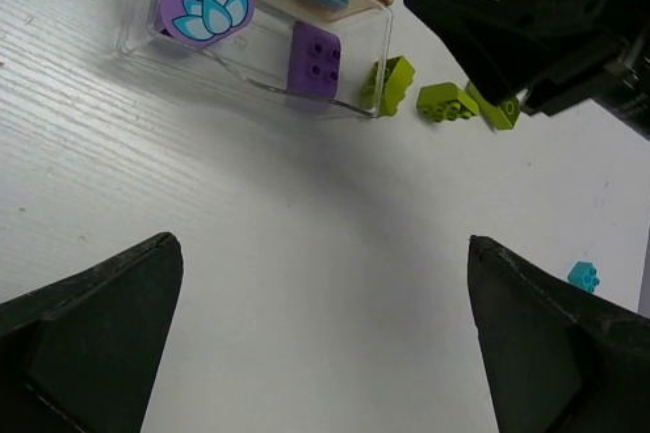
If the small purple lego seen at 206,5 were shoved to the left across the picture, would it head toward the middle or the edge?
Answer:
the edge
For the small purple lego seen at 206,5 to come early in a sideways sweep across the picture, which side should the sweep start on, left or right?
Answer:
left
